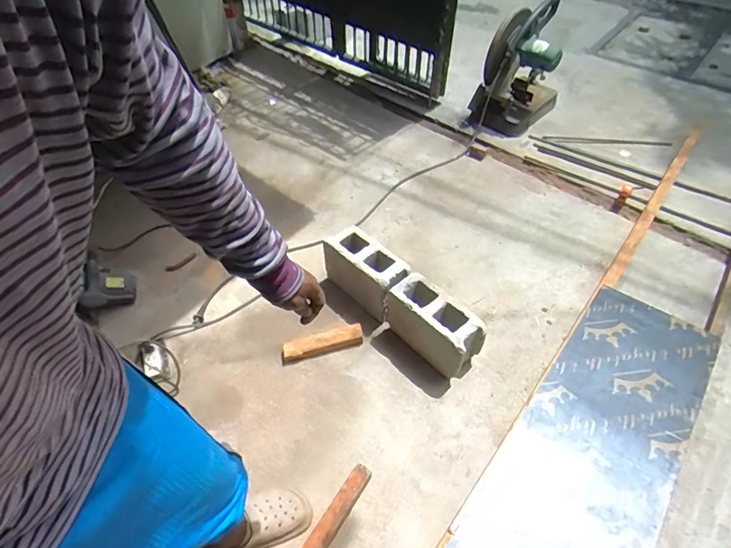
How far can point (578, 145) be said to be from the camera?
2.10m

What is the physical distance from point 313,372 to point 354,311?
25.9 centimetres

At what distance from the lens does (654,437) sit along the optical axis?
114.9 cm

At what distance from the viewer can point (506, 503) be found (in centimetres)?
108.2

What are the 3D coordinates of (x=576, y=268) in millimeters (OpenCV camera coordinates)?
(756, -20, 1606)

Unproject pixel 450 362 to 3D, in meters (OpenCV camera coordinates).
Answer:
(0.240, 0.250, 1.262)

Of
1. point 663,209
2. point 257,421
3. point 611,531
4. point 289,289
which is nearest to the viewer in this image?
point 289,289

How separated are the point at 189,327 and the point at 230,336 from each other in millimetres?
140

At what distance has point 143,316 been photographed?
147.5cm

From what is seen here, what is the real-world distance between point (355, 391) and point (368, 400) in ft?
0.15

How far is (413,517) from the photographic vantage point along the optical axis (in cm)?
107.4

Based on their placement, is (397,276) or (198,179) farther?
(397,276)

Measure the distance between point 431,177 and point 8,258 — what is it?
6.136 feet

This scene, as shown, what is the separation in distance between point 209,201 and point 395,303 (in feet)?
3.00

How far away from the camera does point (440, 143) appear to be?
2239 millimetres

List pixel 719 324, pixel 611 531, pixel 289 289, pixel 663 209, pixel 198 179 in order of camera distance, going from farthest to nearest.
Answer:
pixel 663 209 → pixel 719 324 → pixel 611 531 → pixel 289 289 → pixel 198 179

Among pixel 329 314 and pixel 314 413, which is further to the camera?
pixel 329 314

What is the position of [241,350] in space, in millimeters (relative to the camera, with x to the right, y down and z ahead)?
(-384, 237, 1391)

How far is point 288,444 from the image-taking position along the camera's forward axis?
1.20 metres

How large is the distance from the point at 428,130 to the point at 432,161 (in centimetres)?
35.1

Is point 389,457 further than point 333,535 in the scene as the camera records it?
Yes

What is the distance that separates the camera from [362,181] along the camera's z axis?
6.292ft

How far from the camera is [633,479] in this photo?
42.60 inches
